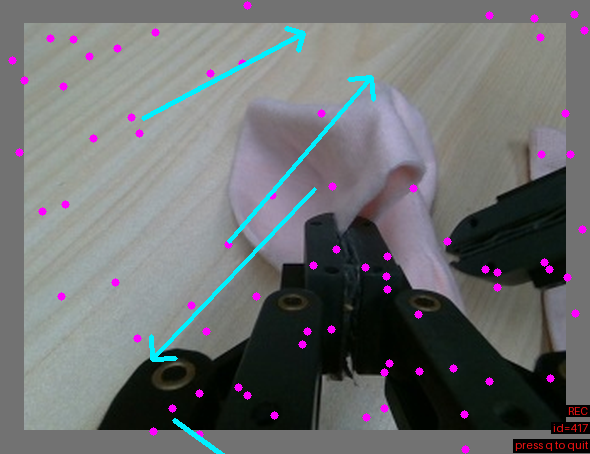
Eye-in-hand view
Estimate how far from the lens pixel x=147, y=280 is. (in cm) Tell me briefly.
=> Depth: 12.2 cm.
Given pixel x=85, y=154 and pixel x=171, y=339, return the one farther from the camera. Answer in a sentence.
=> Pixel x=85, y=154 is farther.
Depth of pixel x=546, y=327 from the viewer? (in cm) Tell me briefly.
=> 13.1 cm or so.
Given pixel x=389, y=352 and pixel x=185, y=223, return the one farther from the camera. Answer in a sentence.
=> Pixel x=185, y=223 is further.
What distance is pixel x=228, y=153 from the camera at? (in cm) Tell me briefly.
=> Looks like 14.6 cm.
